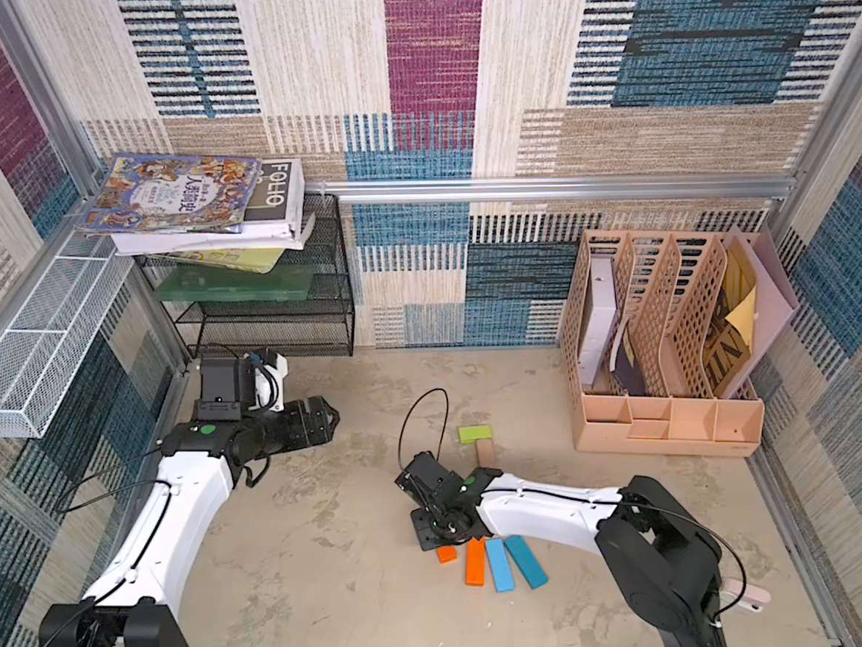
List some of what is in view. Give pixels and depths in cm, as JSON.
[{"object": "green block", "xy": [468, 434], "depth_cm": 108.8}, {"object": "green folder on shelf", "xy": [184, 282], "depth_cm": 101.2}, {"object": "white wire mesh basket", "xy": [21, 386], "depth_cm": 72.0}, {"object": "black wire mesh shelf", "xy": [311, 326], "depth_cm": 121.4}, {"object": "yellow paper in organizer", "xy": [743, 316], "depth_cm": 91.8}, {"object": "colourful illustrated book", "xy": [179, 195], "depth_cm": 82.6}]
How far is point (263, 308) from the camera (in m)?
1.176
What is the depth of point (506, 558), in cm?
91.7
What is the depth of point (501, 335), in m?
1.255
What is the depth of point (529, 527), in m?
0.636
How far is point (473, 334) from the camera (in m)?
1.251
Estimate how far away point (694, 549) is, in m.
0.549
